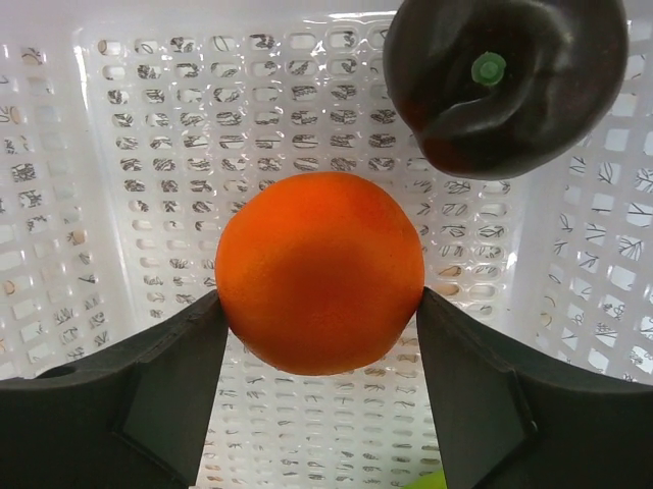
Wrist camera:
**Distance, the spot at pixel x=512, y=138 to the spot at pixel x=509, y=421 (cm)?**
~6.9 centimeters

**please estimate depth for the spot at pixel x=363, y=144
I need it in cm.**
~16.4 centimeters

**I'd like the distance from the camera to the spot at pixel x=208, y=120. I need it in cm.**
~16.8 centimeters

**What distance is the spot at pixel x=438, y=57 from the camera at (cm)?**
~10.1 centimeters

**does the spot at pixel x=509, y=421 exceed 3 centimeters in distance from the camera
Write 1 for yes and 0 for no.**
1

